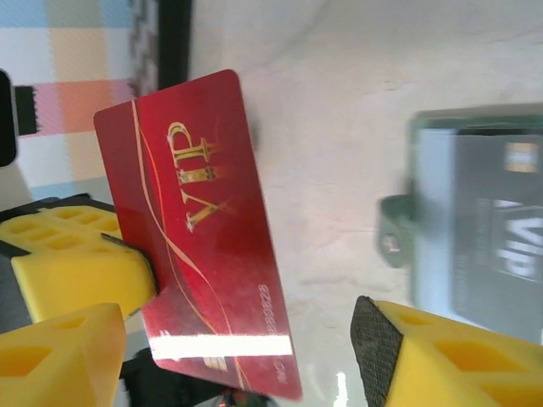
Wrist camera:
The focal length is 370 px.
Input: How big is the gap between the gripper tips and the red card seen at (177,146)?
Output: It measures 1.8 inches.
